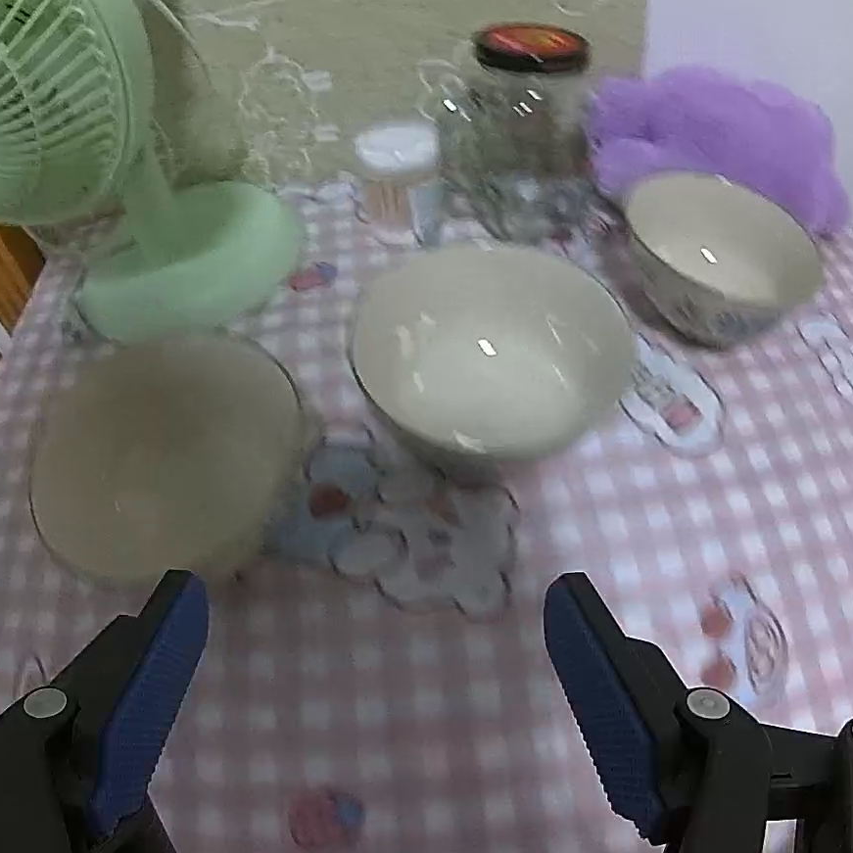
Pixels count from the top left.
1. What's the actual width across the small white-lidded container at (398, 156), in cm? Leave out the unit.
5
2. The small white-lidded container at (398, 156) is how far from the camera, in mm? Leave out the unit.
356
